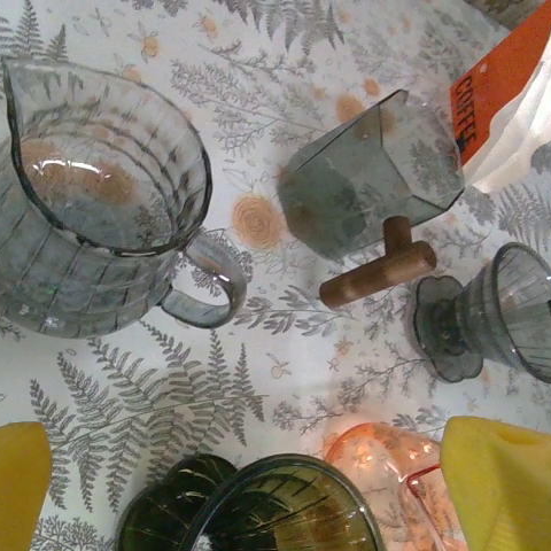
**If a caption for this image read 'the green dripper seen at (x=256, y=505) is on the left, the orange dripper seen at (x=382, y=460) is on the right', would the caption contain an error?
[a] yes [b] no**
[b] no

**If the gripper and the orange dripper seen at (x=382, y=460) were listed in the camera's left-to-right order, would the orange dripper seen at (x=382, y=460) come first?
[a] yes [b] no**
[b] no

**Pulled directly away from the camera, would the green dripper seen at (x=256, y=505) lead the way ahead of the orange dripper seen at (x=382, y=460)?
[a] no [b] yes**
[a] no

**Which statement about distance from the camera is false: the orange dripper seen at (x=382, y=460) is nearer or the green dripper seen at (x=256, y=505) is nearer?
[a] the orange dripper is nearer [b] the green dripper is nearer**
[a] the orange dripper is nearer

